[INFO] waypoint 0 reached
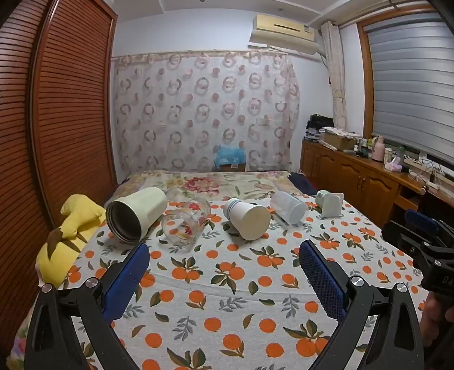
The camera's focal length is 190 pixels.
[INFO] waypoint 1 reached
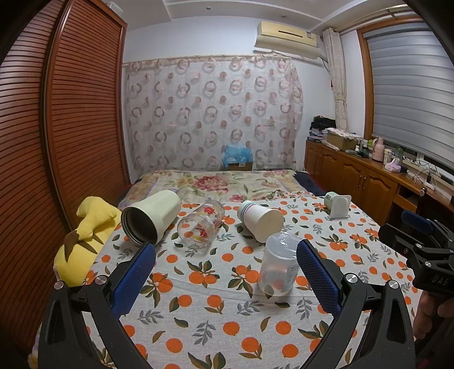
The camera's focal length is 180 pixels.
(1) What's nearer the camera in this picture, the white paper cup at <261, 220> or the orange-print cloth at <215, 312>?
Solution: The orange-print cloth
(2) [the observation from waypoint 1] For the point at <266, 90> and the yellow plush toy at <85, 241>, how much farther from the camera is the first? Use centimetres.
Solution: About 150.2cm
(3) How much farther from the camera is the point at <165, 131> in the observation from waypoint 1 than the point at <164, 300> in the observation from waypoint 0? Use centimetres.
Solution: 182.2cm
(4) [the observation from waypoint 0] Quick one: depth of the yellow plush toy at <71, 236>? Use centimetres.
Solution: About 39.8cm
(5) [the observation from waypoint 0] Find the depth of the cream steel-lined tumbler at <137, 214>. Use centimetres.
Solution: About 29.0cm
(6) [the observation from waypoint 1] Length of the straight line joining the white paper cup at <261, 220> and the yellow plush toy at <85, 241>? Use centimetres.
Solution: About 53.2cm
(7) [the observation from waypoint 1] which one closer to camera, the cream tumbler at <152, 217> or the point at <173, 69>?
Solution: The cream tumbler at <152, 217>
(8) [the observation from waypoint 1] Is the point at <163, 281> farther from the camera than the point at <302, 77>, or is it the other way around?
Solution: The point at <302, 77>
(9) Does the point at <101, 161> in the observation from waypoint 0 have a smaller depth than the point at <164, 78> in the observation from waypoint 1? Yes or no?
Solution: Yes
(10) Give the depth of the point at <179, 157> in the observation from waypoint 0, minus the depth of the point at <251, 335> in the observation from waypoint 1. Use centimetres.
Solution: 205.7cm
